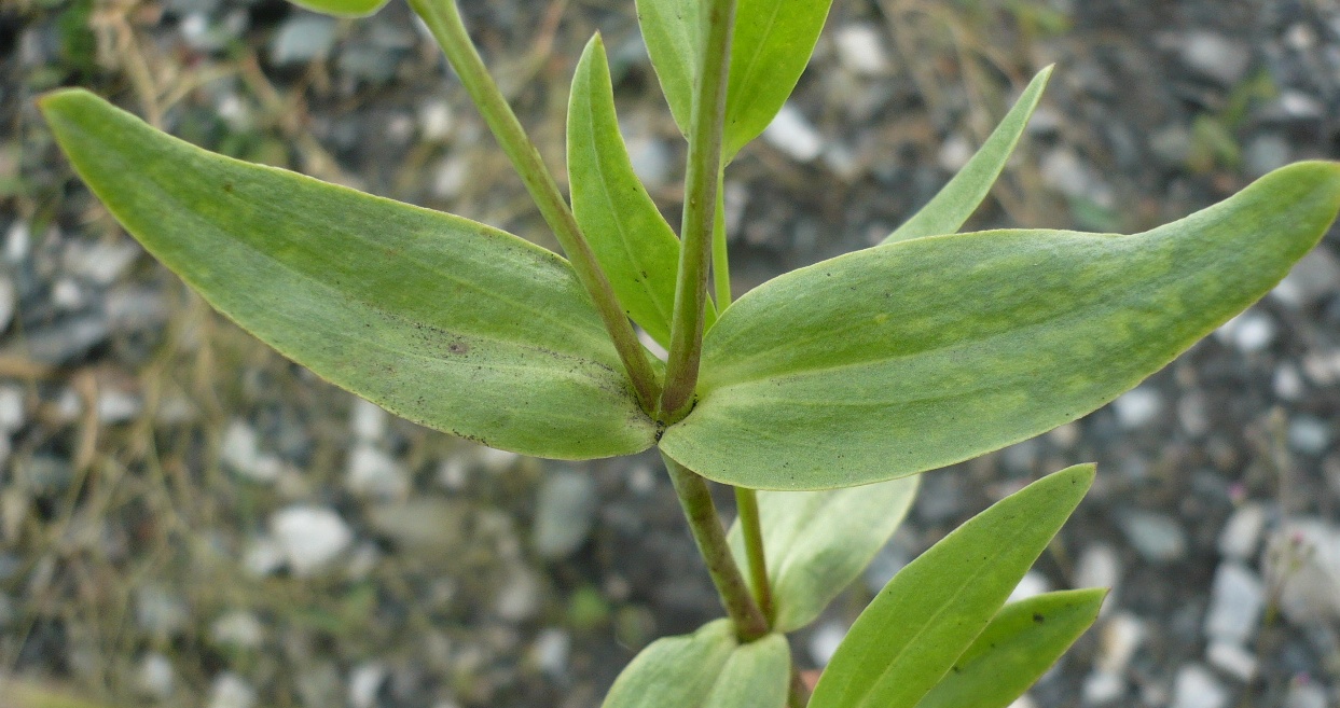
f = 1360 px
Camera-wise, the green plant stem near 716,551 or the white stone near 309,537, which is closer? The green plant stem.
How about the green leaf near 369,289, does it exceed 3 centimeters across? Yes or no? No.
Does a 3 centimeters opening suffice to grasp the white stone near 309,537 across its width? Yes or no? Yes.
